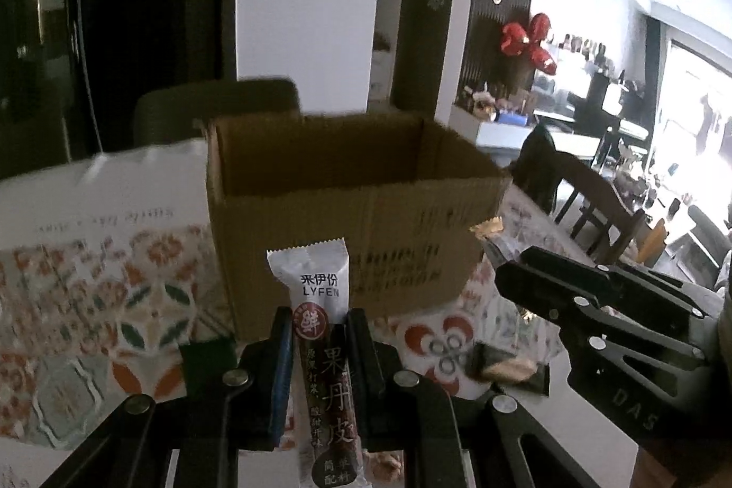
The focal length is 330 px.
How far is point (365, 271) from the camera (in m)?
0.24
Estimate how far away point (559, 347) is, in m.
0.27
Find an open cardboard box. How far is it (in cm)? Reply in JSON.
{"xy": [356, 214], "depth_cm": 20.6}
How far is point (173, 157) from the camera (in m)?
0.56
